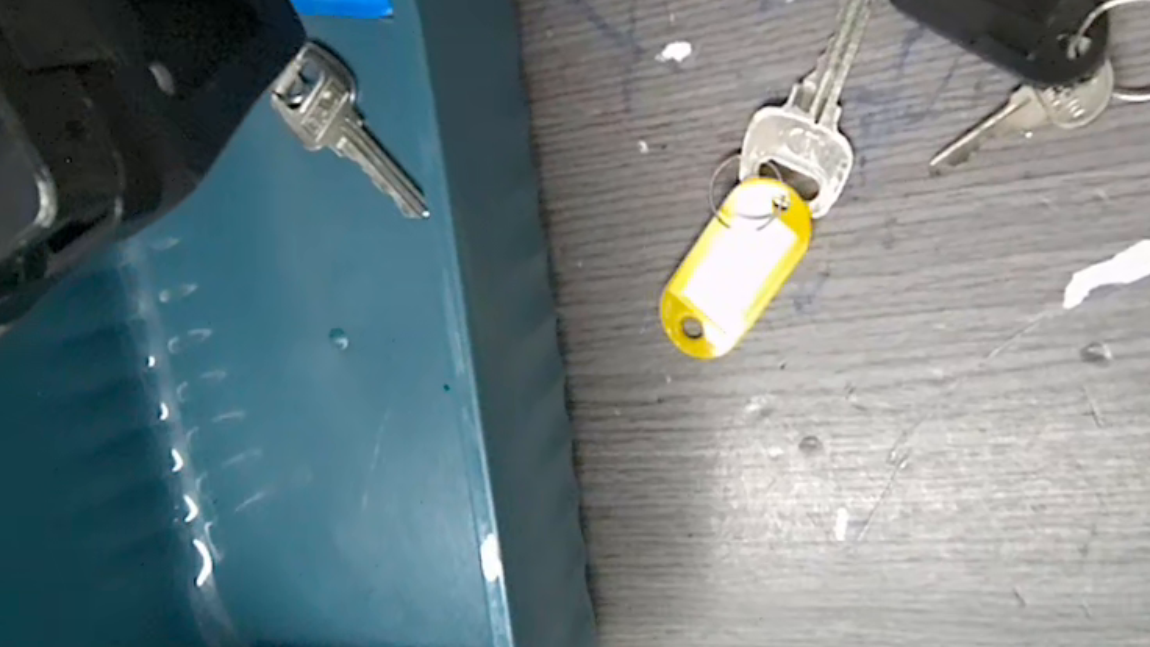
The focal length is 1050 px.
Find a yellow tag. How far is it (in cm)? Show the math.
Pixel: (749, 250)
Edges: (682, 348), (790, 187)
Size in pixels = sqrt((790 - 682)^2 + (348 - 187)^2) = 194 px
Physical size ≈ 4.9 cm
Depth = focal length * physical size / size in pixels = 1050 * 4.9 / 194 = 26.5 cm
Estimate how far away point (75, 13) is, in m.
0.156
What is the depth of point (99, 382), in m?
0.307
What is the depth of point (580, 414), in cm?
28.4
